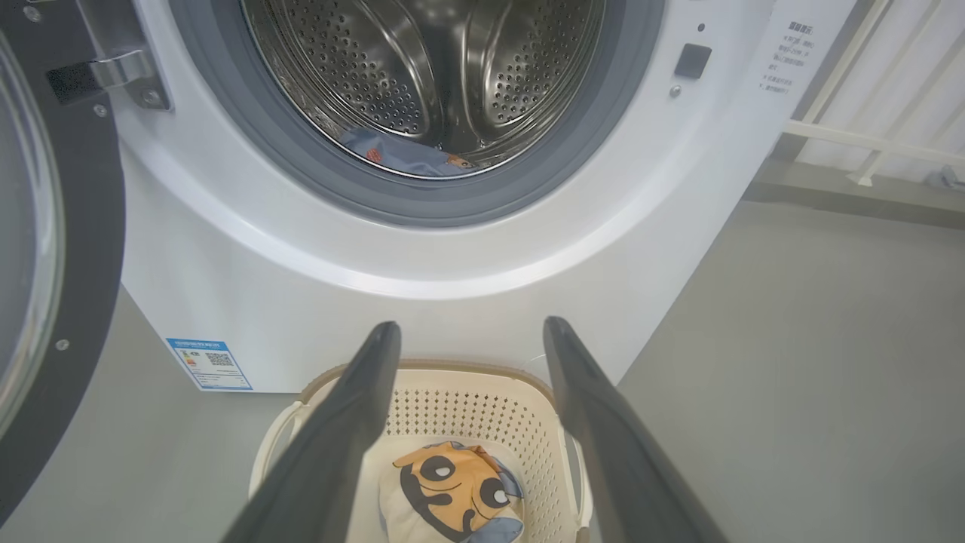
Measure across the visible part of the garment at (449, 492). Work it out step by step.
Physical span ≈ 16.4 cm
Edges: (379, 492), (521, 492)
Span in the image = 521 − 379 = 142 px
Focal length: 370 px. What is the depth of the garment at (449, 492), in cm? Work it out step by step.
Distance from the camera = focal length × physical span / span in the image = 370 × 16.4 / 142 = 42.7 cm
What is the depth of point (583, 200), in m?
0.35
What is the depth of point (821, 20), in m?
0.24
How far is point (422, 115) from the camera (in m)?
0.60
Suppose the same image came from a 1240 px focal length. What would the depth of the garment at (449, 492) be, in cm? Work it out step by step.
Distance from the camera = focal length × physical span / span in the image = 1240 × 16.4 / 142 = 143.2 cm
